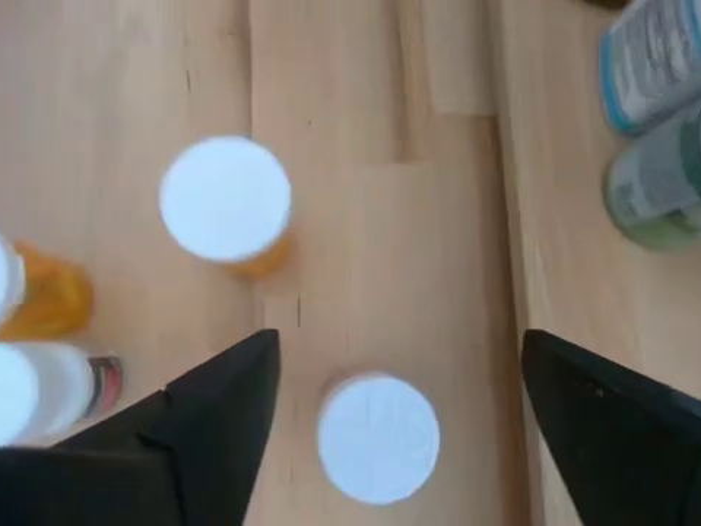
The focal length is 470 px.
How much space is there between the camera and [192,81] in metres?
0.248

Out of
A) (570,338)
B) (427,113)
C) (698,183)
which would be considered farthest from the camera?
(427,113)

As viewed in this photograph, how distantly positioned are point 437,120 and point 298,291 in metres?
0.117

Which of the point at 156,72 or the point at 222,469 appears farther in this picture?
the point at 156,72

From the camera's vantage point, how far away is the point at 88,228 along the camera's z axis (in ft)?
0.757

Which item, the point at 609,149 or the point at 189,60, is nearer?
the point at 609,149

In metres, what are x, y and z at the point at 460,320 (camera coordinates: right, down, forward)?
(0.056, 0.029, 0.236)

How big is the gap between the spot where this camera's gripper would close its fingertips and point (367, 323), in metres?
0.125

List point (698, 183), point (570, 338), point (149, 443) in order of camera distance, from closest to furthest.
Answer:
point (149, 443) → point (698, 183) → point (570, 338)

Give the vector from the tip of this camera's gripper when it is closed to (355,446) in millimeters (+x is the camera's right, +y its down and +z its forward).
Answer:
(-12, 40, 42)

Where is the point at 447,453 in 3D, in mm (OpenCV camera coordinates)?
(47, 92, 226)

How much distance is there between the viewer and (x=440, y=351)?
233mm

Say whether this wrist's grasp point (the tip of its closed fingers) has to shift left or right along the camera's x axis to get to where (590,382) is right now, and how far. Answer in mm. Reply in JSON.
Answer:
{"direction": "right", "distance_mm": 27}

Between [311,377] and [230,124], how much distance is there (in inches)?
5.28

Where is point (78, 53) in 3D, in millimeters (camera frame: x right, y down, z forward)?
(-140, -108, 246)

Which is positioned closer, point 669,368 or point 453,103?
point 669,368

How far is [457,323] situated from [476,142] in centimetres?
9.7

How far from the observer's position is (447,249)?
24.1cm

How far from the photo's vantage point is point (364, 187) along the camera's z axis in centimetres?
24.3

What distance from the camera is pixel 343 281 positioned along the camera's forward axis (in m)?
0.235

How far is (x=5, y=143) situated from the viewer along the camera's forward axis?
23.5 cm

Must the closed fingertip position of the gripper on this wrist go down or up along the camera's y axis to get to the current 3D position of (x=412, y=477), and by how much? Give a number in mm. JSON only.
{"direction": "down", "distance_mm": 50}

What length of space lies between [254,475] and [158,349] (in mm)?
154

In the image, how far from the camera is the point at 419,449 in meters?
0.152

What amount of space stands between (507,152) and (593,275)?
0.213ft

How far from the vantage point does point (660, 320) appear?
0.196m

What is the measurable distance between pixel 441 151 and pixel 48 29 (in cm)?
21.4
